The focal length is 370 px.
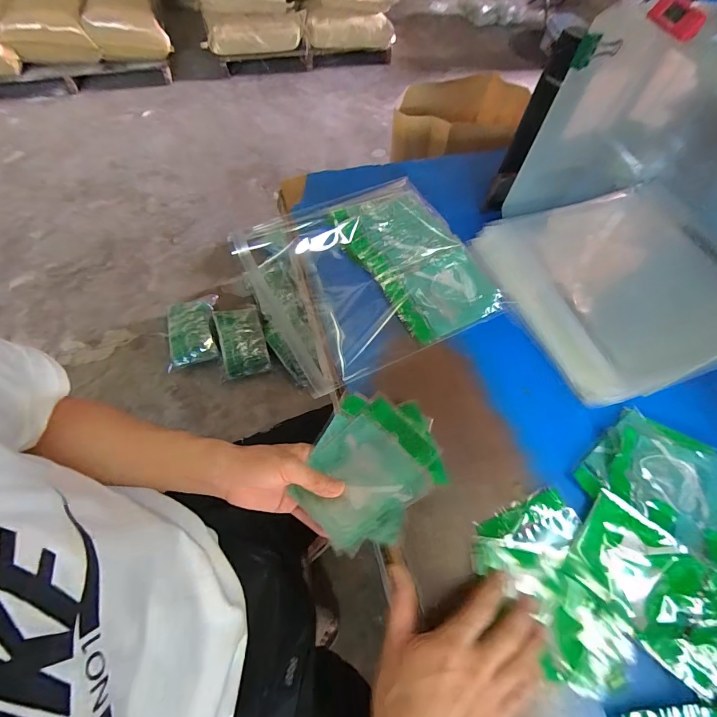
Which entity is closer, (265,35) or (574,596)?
(574,596)

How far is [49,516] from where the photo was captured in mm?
251

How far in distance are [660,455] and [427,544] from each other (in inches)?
11.79

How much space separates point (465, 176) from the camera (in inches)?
24.65

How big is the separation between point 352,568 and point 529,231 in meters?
0.949

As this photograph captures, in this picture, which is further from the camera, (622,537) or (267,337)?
(267,337)

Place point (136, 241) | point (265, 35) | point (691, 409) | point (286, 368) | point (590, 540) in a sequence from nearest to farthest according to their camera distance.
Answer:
point (590, 540)
point (691, 409)
point (286, 368)
point (136, 241)
point (265, 35)

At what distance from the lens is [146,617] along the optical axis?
0.317m

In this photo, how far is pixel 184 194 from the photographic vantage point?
5.328 feet

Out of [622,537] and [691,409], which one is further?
[691,409]

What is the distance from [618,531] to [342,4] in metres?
2.342

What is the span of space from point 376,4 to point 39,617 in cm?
242.5

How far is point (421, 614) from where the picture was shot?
0.340 meters

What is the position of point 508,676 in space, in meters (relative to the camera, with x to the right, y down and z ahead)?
(0.123, 0.262, 0.305)

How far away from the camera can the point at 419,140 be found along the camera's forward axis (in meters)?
0.883

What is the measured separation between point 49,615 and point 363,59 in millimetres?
2563

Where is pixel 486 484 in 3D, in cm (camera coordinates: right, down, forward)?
(14.4, 14.1, 41.2)

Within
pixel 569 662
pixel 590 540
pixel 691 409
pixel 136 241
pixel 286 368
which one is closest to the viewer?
pixel 569 662

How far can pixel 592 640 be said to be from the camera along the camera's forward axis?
0.340 m

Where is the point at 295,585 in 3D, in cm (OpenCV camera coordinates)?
(-8.7, 31.6, 51.4)

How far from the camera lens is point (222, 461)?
38.9 cm

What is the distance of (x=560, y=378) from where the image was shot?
1.550ft

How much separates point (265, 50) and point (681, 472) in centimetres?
263.9
